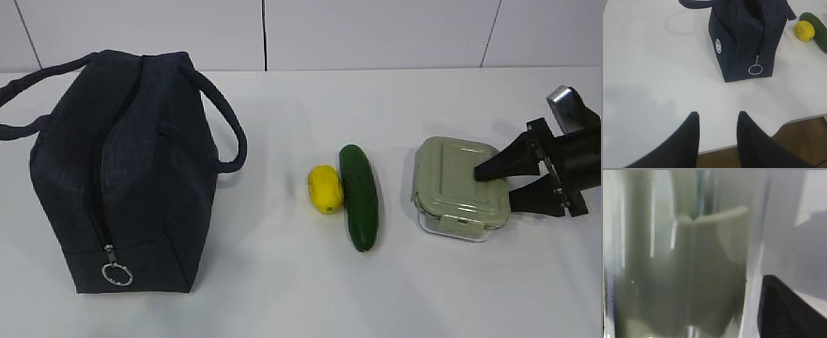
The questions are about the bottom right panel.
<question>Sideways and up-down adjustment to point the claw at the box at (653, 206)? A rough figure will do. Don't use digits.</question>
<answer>Left by one centimetre / up by four centimetres.</answer>
